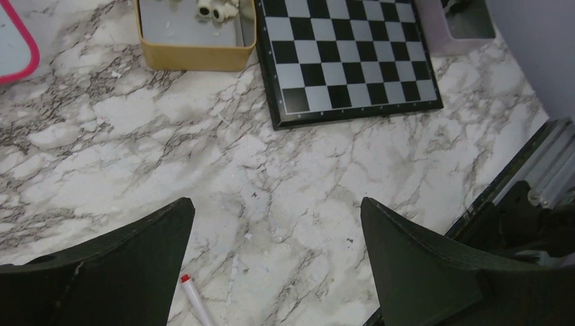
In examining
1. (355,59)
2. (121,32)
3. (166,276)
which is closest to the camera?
(166,276)

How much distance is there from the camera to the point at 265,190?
34.5cm

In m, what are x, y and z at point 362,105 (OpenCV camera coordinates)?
(0.098, -0.082, 0.396)

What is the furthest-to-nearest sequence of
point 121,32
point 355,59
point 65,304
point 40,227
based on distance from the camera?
point 355,59 > point 121,32 > point 40,227 > point 65,304

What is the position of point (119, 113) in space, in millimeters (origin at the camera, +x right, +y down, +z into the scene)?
(-177, -55, 302)

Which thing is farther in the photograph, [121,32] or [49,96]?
[121,32]

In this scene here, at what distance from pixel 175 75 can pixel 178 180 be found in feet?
0.39

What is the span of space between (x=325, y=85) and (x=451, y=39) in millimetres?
224

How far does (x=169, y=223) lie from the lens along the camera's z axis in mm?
118

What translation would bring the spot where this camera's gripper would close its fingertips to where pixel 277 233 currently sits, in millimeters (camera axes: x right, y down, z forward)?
(-7, 60, 193)

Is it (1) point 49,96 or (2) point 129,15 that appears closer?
(1) point 49,96

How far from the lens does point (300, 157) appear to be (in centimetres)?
36.9

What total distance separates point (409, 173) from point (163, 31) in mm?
370

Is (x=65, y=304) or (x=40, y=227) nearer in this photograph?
(x=65, y=304)

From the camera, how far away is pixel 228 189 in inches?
12.97

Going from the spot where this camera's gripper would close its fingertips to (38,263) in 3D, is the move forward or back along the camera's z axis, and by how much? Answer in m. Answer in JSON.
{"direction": "back", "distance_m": 0.079}

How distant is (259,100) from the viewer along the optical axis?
36.1 cm

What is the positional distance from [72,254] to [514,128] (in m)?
0.67

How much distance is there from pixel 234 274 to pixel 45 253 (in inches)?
6.82

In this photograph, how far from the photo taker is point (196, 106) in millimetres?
332

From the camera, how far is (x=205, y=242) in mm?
312

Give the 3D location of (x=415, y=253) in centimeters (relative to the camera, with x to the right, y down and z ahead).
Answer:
(3.7, 2.5, 8.6)

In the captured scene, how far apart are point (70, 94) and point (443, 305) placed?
35.2cm

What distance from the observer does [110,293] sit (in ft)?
0.26

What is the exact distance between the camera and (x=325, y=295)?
351mm

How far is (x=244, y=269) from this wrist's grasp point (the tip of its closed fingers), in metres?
0.20

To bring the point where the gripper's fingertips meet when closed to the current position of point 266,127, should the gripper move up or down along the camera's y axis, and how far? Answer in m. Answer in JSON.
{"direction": "up", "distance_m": 0.066}
